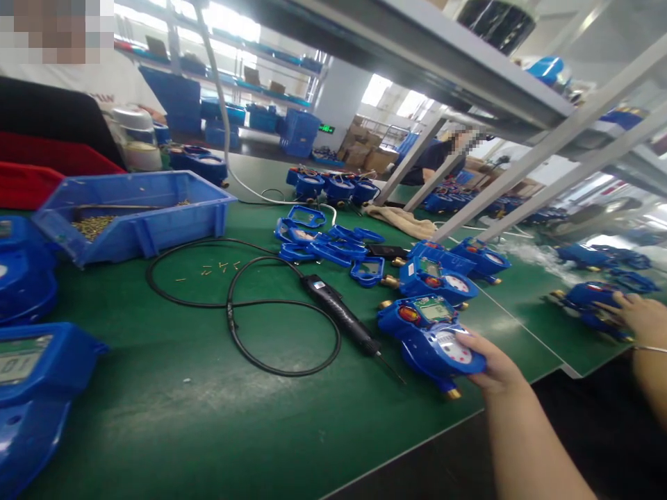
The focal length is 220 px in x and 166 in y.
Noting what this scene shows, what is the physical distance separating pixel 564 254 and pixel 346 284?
1345 mm

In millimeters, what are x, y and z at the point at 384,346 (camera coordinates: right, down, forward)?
(84, 214, 374)

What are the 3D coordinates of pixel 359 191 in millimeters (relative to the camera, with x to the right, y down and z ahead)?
(98, -301, 862)

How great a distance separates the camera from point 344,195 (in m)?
0.761

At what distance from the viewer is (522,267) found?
0.927 m

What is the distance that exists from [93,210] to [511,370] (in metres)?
0.730

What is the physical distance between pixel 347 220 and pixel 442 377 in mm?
592

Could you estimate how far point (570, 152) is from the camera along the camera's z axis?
22.23 inches

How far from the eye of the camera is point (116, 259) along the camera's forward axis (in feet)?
1.072

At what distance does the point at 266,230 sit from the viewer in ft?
2.010

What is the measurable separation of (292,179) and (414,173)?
4.533 ft

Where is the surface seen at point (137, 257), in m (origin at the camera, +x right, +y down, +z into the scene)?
(-0.336, 0.017, 0.353)

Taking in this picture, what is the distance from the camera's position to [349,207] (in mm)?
863

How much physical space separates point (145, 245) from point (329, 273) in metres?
0.347

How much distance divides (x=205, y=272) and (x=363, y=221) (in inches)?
21.96

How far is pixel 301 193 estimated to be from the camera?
2.332 feet

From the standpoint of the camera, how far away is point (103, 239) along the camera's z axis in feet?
0.924

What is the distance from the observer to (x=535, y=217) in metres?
1.571
